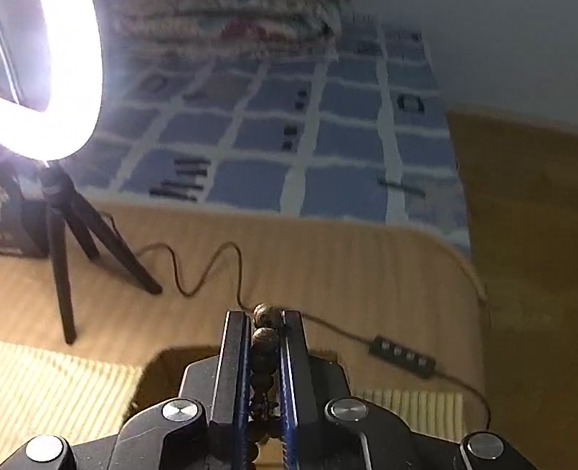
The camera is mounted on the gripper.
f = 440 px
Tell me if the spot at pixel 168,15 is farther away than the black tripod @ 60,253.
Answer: yes
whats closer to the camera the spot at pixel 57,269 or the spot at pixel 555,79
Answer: Out of the spot at pixel 57,269 and the spot at pixel 555,79, closest to the camera is the spot at pixel 57,269.
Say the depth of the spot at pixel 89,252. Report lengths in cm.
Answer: The spot at pixel 89,252 lies at roughly 52.1 cm from the camera.
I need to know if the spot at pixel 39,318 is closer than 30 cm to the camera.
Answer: no
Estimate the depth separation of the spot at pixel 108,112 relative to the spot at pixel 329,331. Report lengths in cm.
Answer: The additional distance from the camera to the spot at pixel 108,112, beyond the spot at pixel 329,331, is 39.1 cm.
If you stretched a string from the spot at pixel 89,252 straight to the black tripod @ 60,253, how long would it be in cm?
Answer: The 3D distance between the spot at pixel 89,252 and the black tripod @ 60,253 comes to 12.0 cm.
